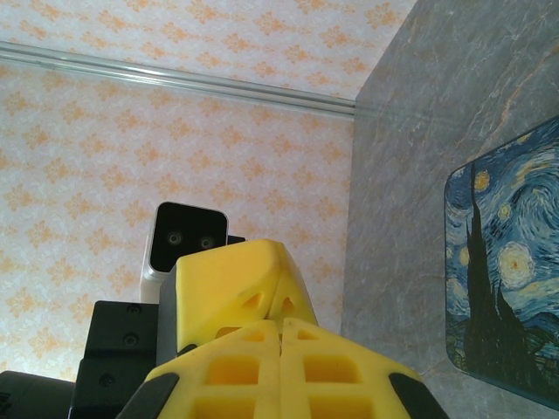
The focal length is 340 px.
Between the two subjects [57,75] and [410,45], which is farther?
[57,75]

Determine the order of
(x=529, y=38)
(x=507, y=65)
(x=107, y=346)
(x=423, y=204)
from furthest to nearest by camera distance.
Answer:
(x=423, y=204)
(x=507, y=65)
(x=529, y=38)
(x=107, y=346)

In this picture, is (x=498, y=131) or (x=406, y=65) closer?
(x=498, y=131)

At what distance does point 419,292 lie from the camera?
40.0 cm

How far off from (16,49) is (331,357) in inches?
39.28

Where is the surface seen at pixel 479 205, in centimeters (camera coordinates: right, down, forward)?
(11.8, -0.1, 20.3)

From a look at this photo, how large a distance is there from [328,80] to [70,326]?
2.498 feet

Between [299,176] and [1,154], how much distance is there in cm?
65.9

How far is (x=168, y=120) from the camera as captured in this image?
802 millimetres

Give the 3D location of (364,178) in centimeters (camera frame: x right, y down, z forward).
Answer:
(15.6, -5.4, 65.5)

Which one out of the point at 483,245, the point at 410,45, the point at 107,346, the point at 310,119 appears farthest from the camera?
the point at 310,119

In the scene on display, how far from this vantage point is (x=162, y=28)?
66.7 centimetres

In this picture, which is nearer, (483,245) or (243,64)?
(483,245)

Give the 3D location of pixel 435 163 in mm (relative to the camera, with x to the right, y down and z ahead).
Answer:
(180, -51, 402)

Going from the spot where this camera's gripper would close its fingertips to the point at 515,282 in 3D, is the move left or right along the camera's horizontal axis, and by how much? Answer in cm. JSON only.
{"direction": "right", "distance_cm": 11.6}

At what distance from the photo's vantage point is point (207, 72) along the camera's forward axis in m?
0.801

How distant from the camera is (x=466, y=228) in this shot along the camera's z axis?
212 millimetres

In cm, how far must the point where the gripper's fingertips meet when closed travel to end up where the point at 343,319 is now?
61.4

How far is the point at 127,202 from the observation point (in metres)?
0.753

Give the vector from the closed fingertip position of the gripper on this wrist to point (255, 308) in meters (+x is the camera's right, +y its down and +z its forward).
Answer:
(-0.008, -0.005, 0.006)

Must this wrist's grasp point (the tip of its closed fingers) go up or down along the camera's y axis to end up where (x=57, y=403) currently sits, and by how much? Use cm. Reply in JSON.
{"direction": "down", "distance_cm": 6.7}

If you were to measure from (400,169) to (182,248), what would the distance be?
39.0 cm

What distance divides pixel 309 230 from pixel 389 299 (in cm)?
33.8

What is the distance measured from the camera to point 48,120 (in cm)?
76.5

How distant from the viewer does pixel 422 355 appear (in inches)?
14.79

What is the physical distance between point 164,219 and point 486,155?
192mm

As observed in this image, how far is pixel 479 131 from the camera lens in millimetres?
330
